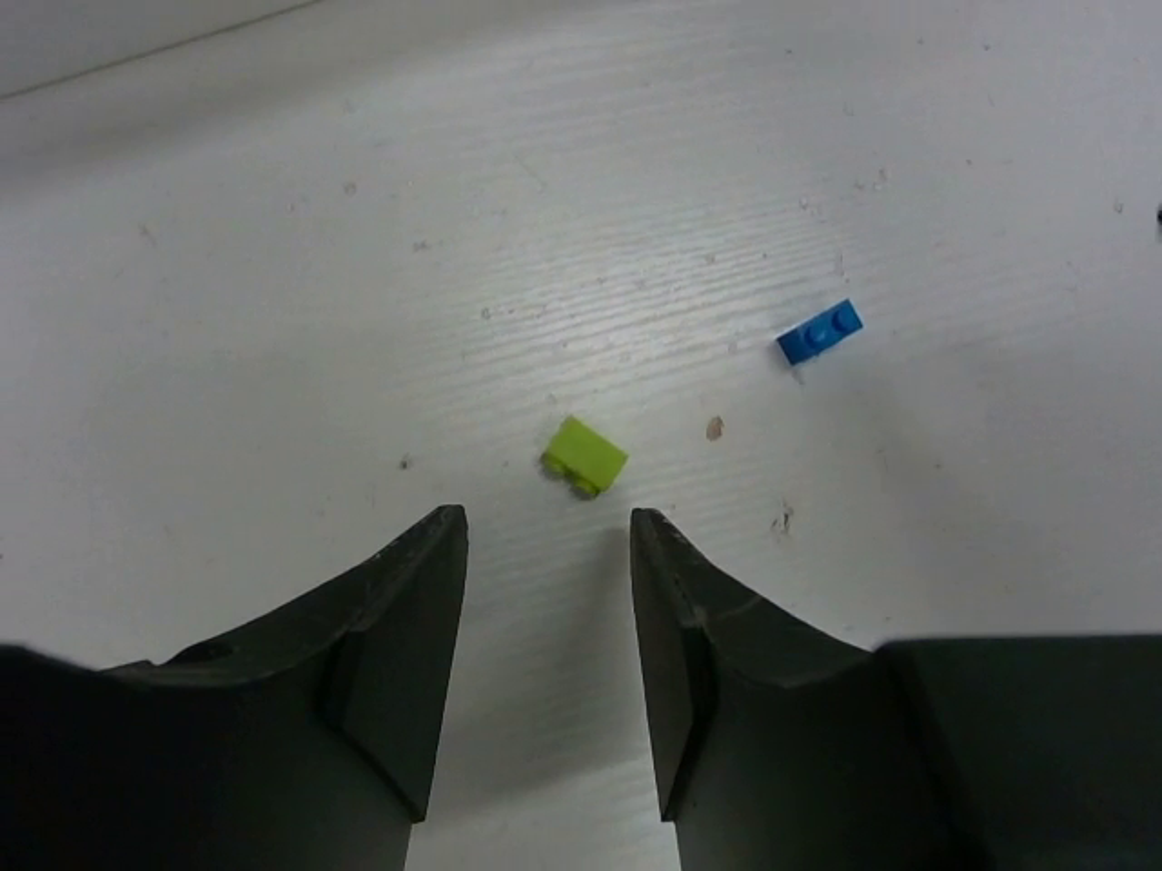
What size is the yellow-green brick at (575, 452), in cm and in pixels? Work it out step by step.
Real span ≈ 1.6 cm
Opposite edges: (554, 439), (616, 478)
Span in pixels = √((616 - 554)² + (478 - 439)²) = 73 px
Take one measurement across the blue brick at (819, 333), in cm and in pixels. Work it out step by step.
Real span ≈ 1.8 cm
Opposite edges: (785, 352), (855, 314)
Span in pixels = √((855 - 785)² + (352 - 314)²) = 80 px
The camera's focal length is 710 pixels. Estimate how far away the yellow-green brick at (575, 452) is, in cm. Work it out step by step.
Depth = focal length · real span / span in pixels = 710 · 1.6 / 73 = 15.6 cm
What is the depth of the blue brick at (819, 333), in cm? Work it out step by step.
Depth = focal length · real span / span in pixels = 710 · 1.8 / 80 = 16.0 cm
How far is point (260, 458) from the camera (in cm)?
15.0
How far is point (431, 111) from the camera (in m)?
0.16
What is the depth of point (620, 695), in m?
0.16
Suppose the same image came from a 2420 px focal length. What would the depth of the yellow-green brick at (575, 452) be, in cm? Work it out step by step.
Depth = focal length · real span / span in pixels = 2420 · 1.6 / 73 = 53.0 cm
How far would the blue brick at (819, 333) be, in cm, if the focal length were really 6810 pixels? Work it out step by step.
Depth = focal length · real span / span in pixels = 6810 · 1.8 / 80 = 153.2 cm
